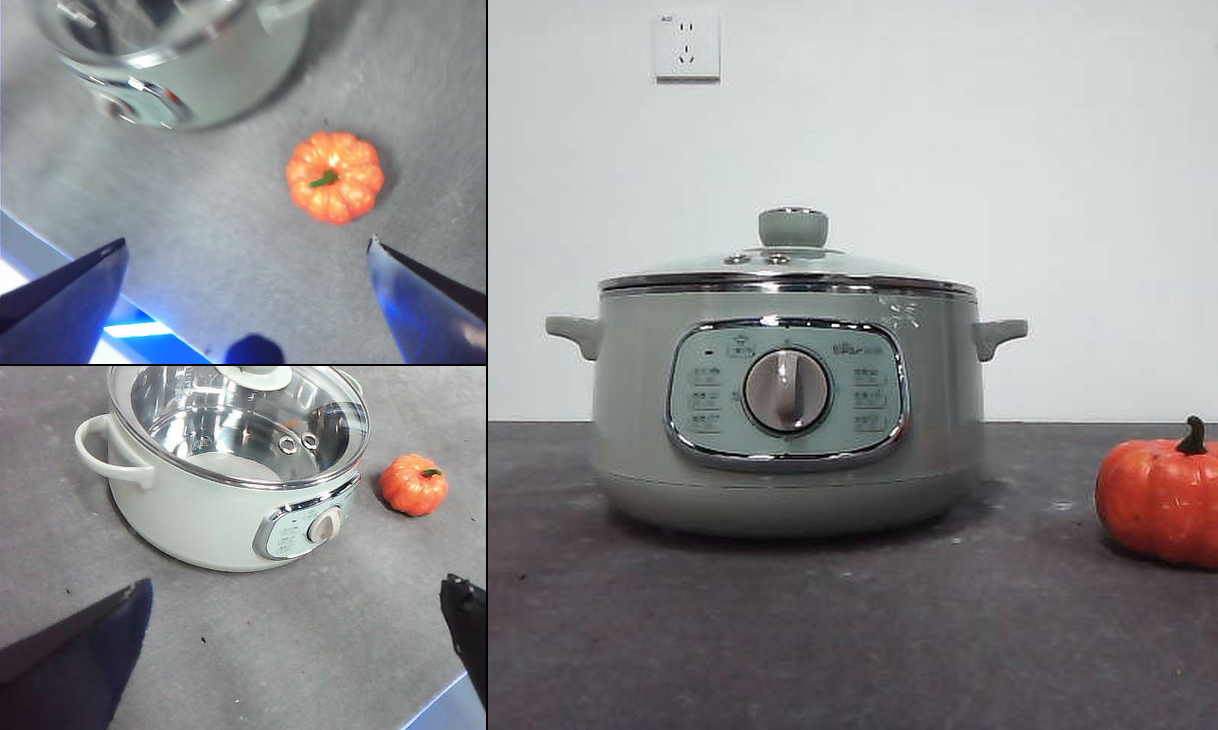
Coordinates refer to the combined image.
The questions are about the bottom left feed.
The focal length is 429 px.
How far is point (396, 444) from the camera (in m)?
0.65
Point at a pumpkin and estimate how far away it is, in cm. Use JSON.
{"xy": [414, 483], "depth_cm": 52.0}
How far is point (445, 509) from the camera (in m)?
0.58
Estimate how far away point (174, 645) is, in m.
0.36
